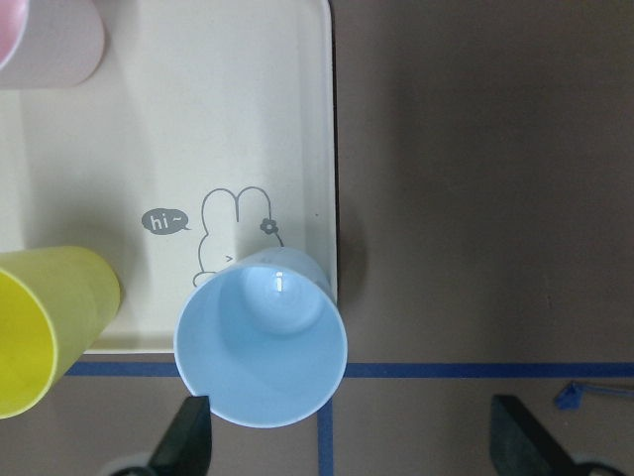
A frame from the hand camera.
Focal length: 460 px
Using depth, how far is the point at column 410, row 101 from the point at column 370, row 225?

7.3cm

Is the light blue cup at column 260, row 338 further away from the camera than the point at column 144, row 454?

No

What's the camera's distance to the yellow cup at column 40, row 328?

26.7cm

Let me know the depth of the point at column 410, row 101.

25.4cm

